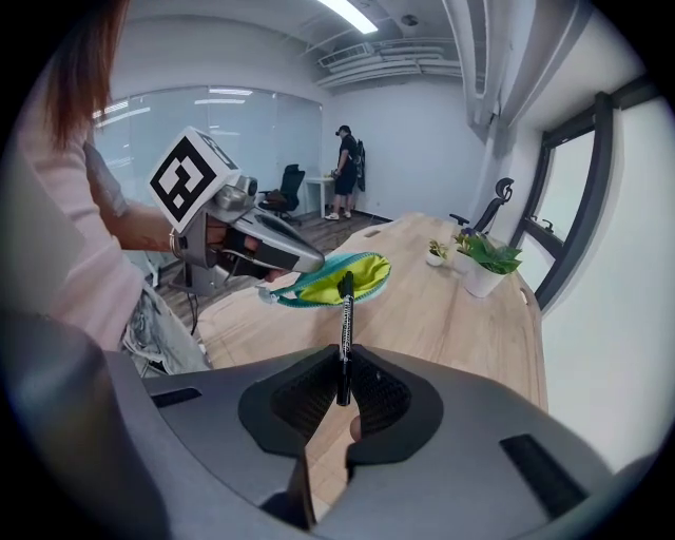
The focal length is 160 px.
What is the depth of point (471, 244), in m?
0.388
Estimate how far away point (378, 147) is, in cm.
246.2
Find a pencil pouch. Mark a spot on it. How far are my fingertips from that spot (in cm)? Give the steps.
Where the fingertips would meet: at (335, 343), depth ~ 10.7 cm
Pencil pouch: at (314, 289), depth ~ 19.3 cm
Ahead = object depth - fingertip depth = 19.3 - 10.7 = 8.6 cm
Right of the fingertips ~ -3.1 cm
Down from the fingertips ~ -2.8 cm
Total distance = sqrt(ahead**2 + right**2 + down**2) = sqrt(8.6**2 + (-3.1)**2 + (-2.8)**2) = 9.6 cm
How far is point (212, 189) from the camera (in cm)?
9.2
